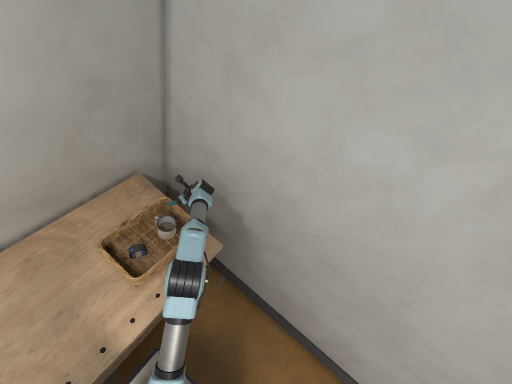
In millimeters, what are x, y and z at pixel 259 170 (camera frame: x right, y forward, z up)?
(15, 1059, 94)

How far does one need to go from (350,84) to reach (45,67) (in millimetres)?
867

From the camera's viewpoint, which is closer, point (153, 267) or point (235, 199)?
point (153, 267)

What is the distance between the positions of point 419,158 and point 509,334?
2.307 ft

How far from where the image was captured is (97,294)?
953mm

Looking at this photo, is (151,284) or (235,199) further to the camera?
(235,199)

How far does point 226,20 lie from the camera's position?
0.761m

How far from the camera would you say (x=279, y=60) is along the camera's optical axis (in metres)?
0.735

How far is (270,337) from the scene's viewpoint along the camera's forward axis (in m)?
1.840

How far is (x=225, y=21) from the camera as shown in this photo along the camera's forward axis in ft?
2.510

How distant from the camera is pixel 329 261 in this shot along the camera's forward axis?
113.0 centimetres

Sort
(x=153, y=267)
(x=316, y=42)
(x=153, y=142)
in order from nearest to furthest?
(x=316, y=42)
(x=153, y=267)
(x=153, y=142)

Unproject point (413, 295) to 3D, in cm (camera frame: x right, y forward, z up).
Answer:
(61.9, 94.9, -40.7)

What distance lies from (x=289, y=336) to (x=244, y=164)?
1.511 m

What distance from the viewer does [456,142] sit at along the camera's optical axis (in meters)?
0.594

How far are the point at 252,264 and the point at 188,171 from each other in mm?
734

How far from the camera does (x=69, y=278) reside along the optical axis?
957mm

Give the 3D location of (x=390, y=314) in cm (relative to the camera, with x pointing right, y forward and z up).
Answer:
(60.7, 109.0, -55.3)

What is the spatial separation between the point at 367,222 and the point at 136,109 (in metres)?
1.059

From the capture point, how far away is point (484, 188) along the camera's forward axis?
0.614 metres

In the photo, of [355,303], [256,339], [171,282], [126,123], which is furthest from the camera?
[256,339]

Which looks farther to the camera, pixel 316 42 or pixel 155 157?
pixel 155 157

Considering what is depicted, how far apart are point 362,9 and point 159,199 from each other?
1.045 meters
